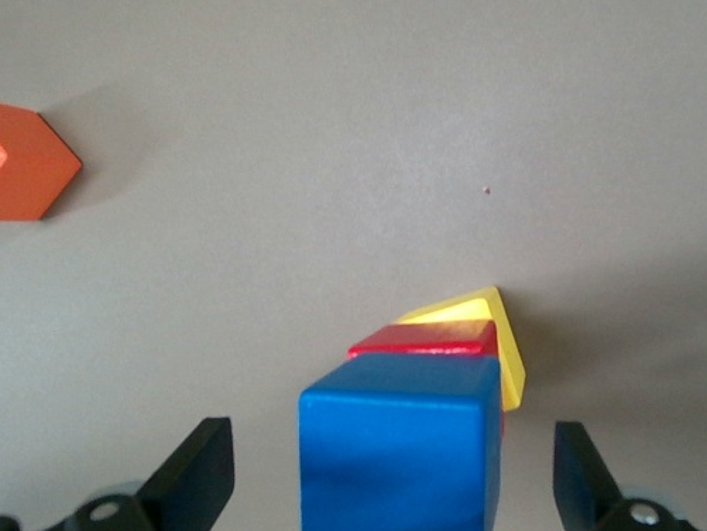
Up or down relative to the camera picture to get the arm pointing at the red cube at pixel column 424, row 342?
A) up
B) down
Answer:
A)
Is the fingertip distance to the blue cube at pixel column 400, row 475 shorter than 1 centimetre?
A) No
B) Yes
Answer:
A)
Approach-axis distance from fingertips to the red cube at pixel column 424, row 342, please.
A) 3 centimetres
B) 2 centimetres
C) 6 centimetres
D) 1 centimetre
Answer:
A)
